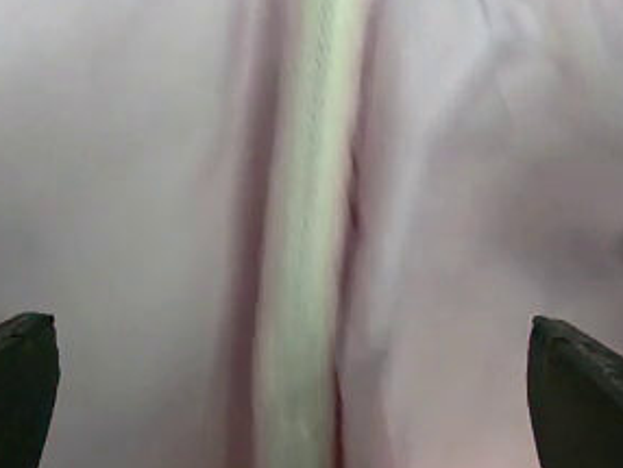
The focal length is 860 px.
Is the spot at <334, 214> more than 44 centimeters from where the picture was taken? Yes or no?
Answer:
no
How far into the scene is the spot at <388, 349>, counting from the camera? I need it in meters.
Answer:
That's 0.234 meters.
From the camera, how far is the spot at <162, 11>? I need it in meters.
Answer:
I'd say 0.225 meters.
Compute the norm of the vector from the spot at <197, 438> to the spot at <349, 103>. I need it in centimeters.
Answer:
approx 9.8 centimeters
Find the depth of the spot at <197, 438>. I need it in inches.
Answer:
8.8 inches or so.
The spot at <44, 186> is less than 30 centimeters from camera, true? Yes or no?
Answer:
yes
